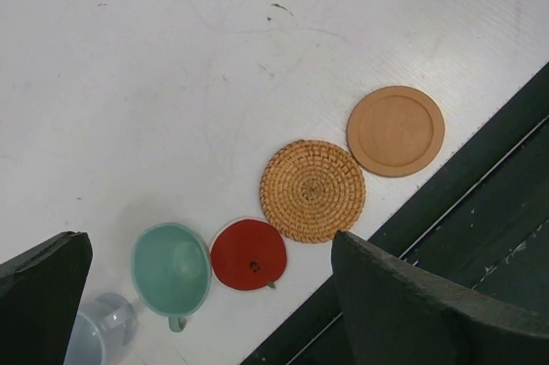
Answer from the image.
To move the mint green cup closer to the middle of the picture, which way would it have to go, left or right? Answer in JSON.
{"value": "right"}
To protect a centred gripper from the mint green cup, on which side should a bumper pad go, right or left? Answer in JSON.
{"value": "left"}
